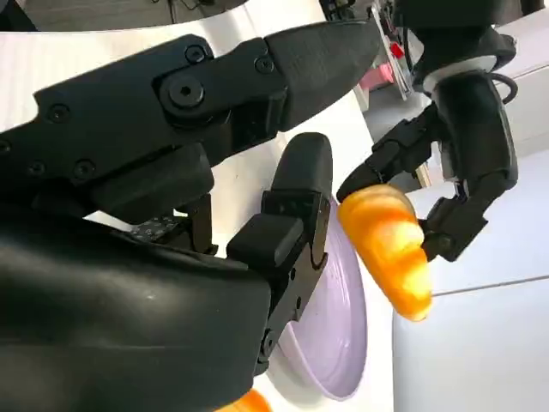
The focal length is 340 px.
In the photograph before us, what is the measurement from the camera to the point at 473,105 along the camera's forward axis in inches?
8.76

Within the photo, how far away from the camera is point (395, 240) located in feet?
0.770

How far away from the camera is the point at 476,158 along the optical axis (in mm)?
221

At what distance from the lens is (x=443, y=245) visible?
0.788 feet

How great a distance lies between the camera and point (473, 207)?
22.9cm

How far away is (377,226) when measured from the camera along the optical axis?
24.0cm

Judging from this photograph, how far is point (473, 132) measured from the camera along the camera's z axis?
221mm
